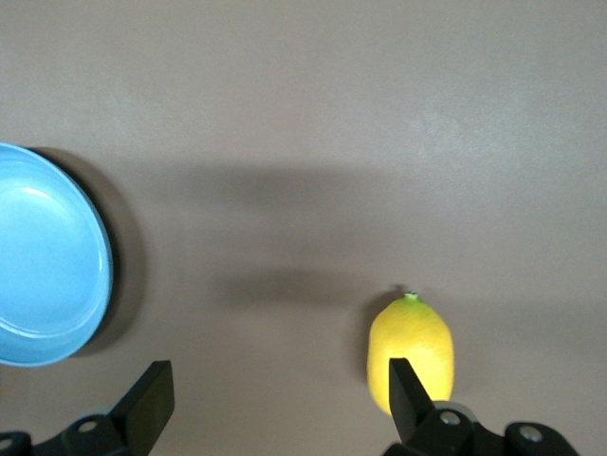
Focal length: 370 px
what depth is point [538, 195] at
~25.9 centimeters

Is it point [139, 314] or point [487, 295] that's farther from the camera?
point [139, 314]

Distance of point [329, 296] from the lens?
~29.7 centimeters

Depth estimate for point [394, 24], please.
~25.6 centimeters

